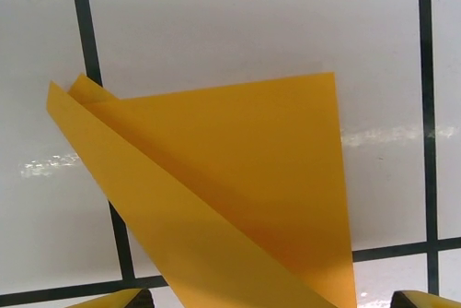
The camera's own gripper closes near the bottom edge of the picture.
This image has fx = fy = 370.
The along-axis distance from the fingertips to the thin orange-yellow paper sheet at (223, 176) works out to 3 cm.
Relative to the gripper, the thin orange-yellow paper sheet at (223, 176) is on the left.
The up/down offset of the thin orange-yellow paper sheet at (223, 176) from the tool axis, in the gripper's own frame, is 2 cm up.
